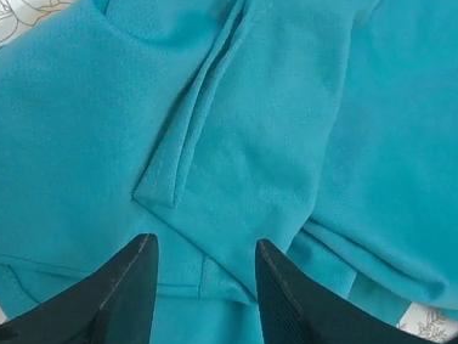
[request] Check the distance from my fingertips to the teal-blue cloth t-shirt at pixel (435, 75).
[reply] 7.2 inches.
